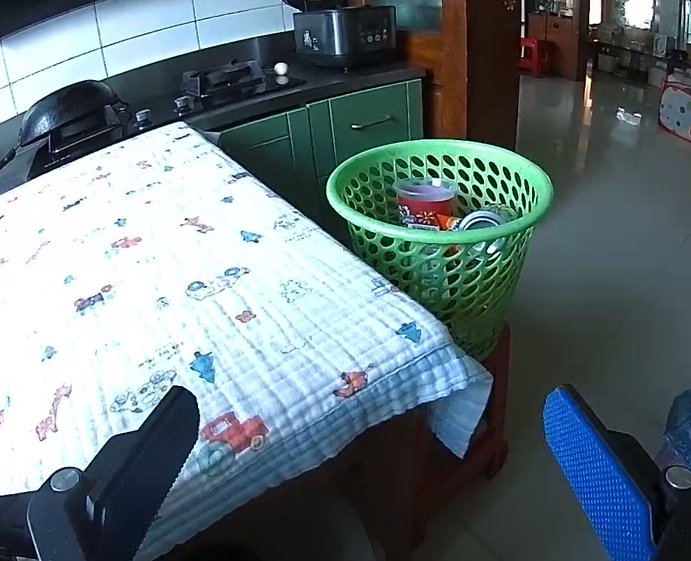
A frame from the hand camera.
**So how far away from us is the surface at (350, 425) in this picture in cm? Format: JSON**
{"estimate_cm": 25}

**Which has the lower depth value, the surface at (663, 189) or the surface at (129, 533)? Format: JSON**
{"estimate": "surface at (129, 533)"}

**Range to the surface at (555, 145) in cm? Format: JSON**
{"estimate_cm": 256}

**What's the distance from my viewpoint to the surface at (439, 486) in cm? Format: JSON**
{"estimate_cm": 76}

